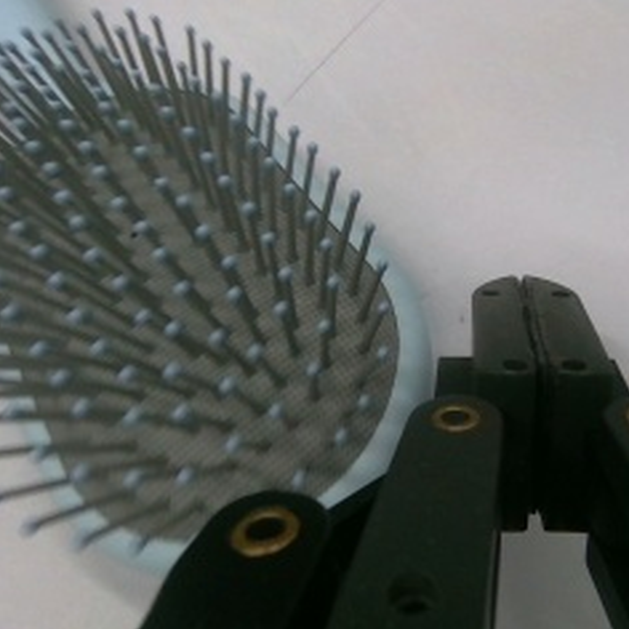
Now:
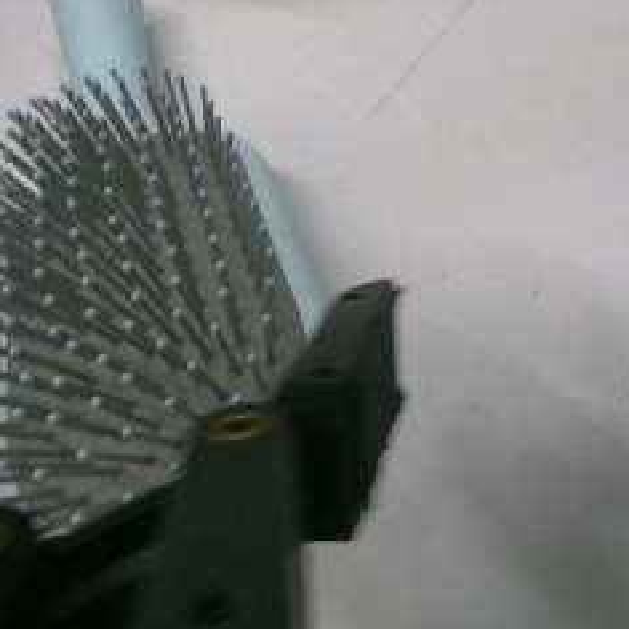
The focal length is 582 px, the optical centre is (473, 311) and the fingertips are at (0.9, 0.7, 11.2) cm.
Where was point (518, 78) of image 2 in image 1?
[456, 67]
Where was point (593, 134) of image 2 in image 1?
[533, 137]
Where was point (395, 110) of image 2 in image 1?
[318, 93]
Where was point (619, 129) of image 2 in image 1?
[561, 133]
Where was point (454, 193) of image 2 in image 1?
[378, 196]
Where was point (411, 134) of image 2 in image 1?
[334, 124]
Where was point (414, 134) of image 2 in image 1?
[337, 124]
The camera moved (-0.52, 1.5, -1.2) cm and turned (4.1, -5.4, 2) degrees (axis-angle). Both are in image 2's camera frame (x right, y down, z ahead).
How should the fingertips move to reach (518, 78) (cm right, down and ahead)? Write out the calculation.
In image 1: (456, 67)
Lens distortion: small
With the camera's turn undone = (456, 67) rotated by (-4.1, 5.4, -2) degrees = (503, 114)
Disparity in y = 114 - 78 = 36 px
Pixels from centre = 114 - 311 = -197 px
Depth = (focal length * move down - pixels from centre * move ahead) / disparity = (582 * 1.5 - (-197) * (-1.2)) / 36 = (873 - 236.4) / 36 = 636.6 / 36 = 17.7 cm
Right of the camera = (x - centre x) * depth / focal length = (518 - 473) * 17.7 / 582 = 1.4 cm
Down from the camera = (y - centre y) * depth / focal length = (78 - 311) * 17.7 / 582 = -7.1 cm
From the fingertips = (right, down, depth) - fingertips = (1.4, -7.1, 17.7) - (0.9, 0.7, 11.2) = (0.5, -7.8, 6.5) cm
Between the fingers? no
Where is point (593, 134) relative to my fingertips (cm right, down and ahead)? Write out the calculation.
In image 1: (533, 137)
Lens distortion: small
With the camera's turn undone = (533, 137) rotated by (-4.1, 5.4, -2) degrees = (582, 177)
Disparity in y = 177 - 134 = 43 px
Pixels from centre = 177 - 311 = -134 px
Depth = (focal length * move down - pixels from centre * move ahead) / disparity = (582 * 1.5 - (-134) * (-1.2)) / 43 = (873 - 160.8) / 43 = 712.2 / 43 = 16.6 cm
Right of the camera = (x - centre x) * depth / focal length = (593 - 473) * 16.6 / 582 = 3.4 cm
Down from the camera = (y - centre y) * depth / focal length = (134 - 311) * 16.6 / 582 = -5.0 cm
From the fingertips = (right, down, depth) - fingertips = (3.4, -5.0, 16.6) - (0.9, 0.7, 11.2) = (2.5, -5.7, 5.4) cm
Between the fingers? no
